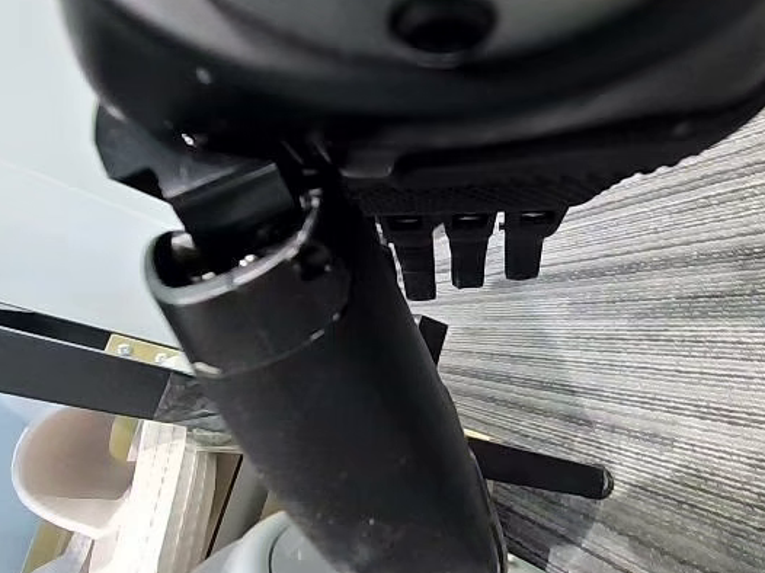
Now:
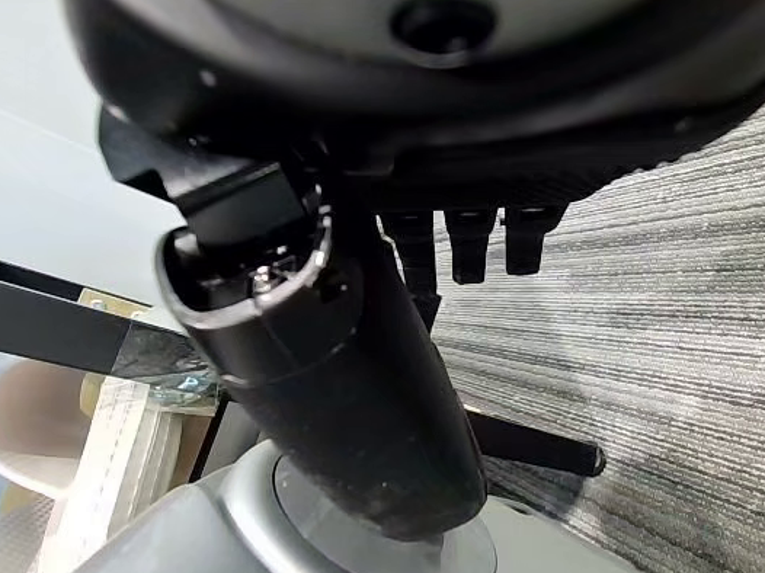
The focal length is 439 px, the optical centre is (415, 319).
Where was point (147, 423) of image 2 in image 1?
[188, 461]
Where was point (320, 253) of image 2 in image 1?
moved
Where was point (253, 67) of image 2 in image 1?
on the gripper
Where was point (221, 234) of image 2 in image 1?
on the gripper
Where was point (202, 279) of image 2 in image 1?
on the gripper
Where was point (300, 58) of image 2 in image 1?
on the gripper
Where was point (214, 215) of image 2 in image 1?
on the gripper
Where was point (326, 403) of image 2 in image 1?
on the gripper
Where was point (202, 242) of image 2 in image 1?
on the gripper
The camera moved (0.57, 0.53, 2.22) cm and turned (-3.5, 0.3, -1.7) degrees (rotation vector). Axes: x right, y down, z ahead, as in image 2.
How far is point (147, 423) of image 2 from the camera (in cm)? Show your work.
In image 1: (188, 461)
Lens distortion: small
Without the rotation = (188, 461) rotated by (3.5, -0.3, 1.7) degrees = (185, 426)
Parallax in x = 185 - 147 = 38 px
Pixels from centre = 185 - 415 = -230 px
Depth = (focal length * move right - pixels from centre * move ahead) / parallax = (439 * 0.57 - (-230) * 2.22) / 38 = (250.23 - (-510.6)) / 38 = 760.83 / 38 = 20.0 cm
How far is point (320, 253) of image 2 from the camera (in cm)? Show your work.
In image 1: it moved, so can't triangulate
Depth: about 5.5 cm
